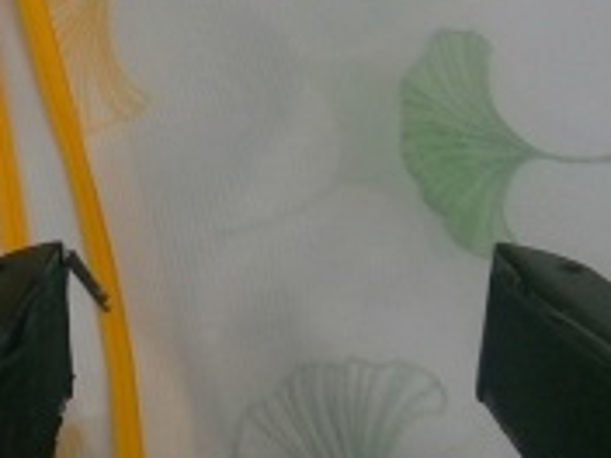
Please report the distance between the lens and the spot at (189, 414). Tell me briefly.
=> 15 cm.
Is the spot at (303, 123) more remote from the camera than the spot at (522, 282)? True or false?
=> True
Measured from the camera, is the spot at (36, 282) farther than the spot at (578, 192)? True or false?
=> False
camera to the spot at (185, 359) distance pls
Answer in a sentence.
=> It's roughly 15 cm from the lens.
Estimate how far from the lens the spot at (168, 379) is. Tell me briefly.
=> Roughly 15 cm from the viewpoint.
